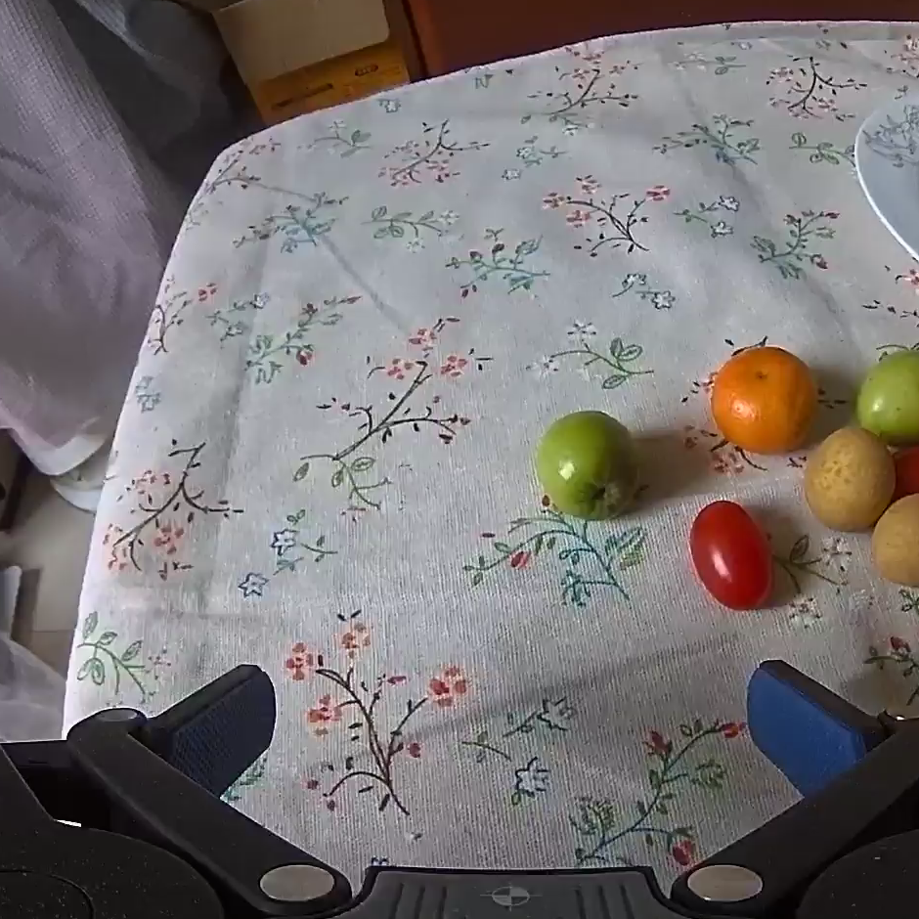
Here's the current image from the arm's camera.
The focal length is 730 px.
Sweeping a sheet leftward across the whole view, which ends up covered first: the red cherry tomato at (731, 553) or the green apple-like fruit at (585, 460)?
the red cherry tomato
Printed on a clear overhead transparency and flipped over, which side of the round green fruit at (904, 395) would the green apple-like fruit at (585, 460) show up on, right or left?
right
The arm must reach the red cherry tomato at (731, 553), starting from the round green fruit at (904, 395); which direction across the image is that, left or right?
left
